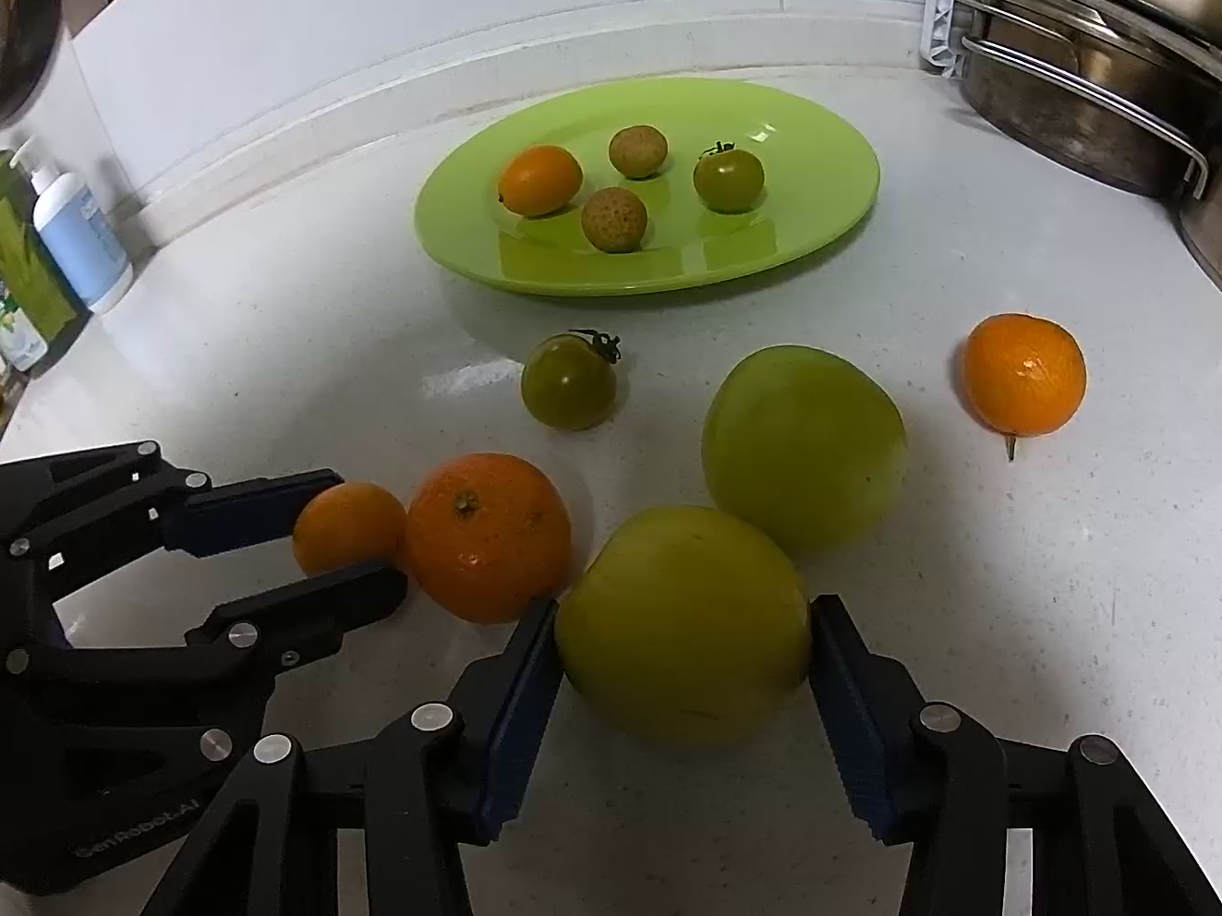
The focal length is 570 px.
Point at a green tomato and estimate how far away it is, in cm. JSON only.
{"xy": [571, 371], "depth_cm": 15.8}
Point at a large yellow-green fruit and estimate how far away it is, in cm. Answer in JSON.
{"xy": [683, 633], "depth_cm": 9.3}
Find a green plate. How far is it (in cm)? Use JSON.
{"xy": [822, 174], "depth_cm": 23.3}
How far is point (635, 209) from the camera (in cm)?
20.3
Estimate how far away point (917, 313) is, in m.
0.197
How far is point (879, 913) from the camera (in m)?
0.092
